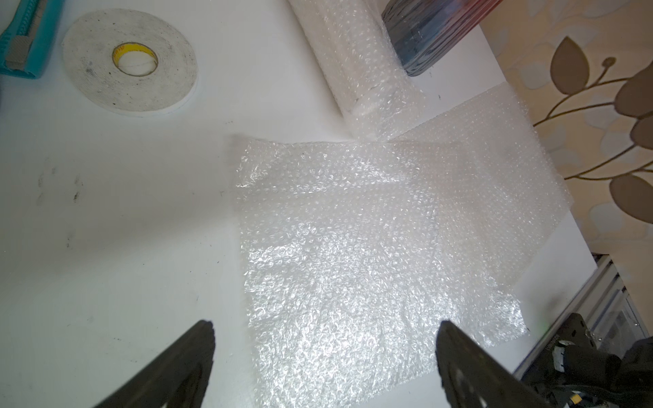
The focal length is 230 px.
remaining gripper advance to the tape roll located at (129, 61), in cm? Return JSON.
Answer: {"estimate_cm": 23.5}
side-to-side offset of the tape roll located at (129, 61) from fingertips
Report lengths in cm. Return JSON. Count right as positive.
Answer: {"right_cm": -22.2}
